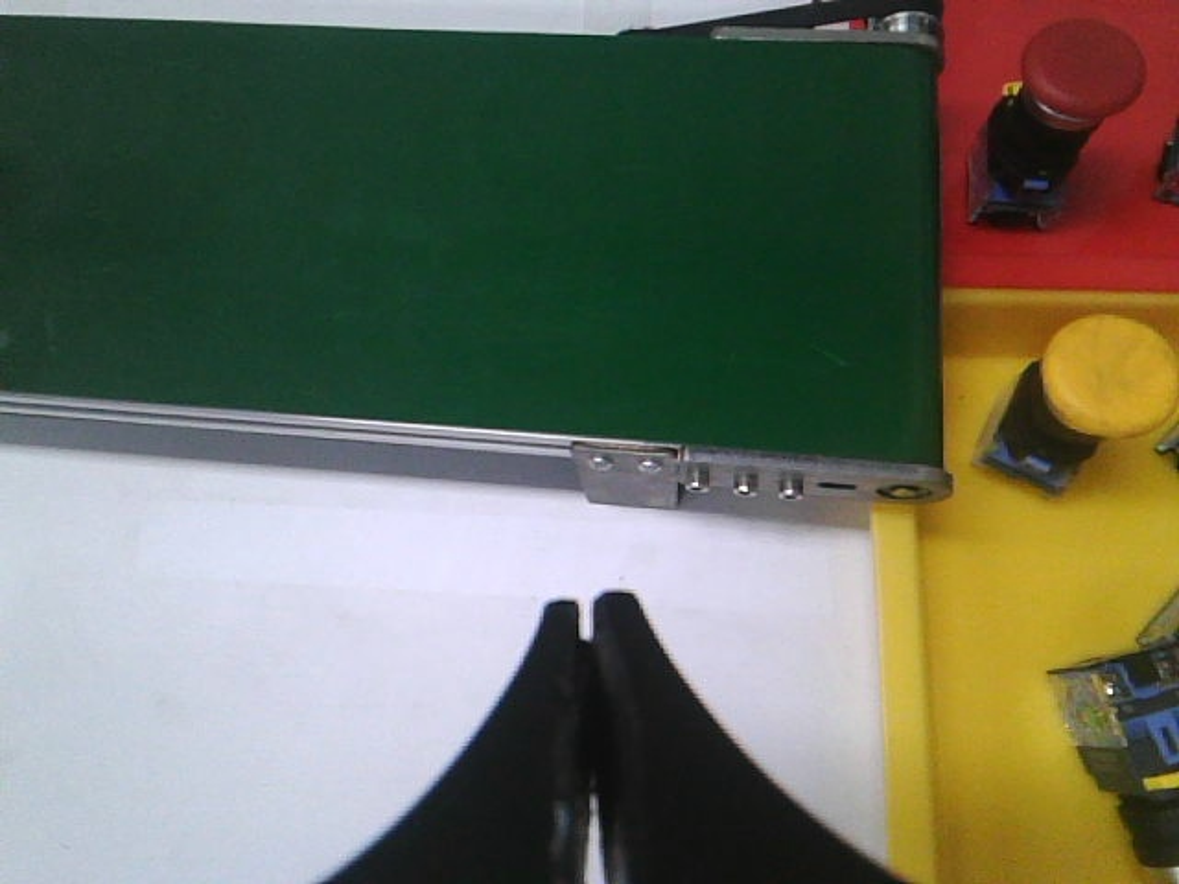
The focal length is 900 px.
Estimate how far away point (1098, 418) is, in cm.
26.0
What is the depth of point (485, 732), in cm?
8.2
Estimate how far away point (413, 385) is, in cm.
28.6
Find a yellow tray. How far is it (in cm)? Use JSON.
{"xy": [1034, 581], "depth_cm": 32.0}
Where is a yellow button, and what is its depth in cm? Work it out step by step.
Pixel: (1111, 369)
Edges: (1109, 315), (1109, 437)
Apparent size = 437 - 315 = 122 px
Physical size ≈ 3.6 cm
Depth = focal length * physical size / apparent size = 900 * 3.6 / 122 = 26.6 cm
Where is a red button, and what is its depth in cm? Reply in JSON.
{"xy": [1082, 65], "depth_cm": 29.4}
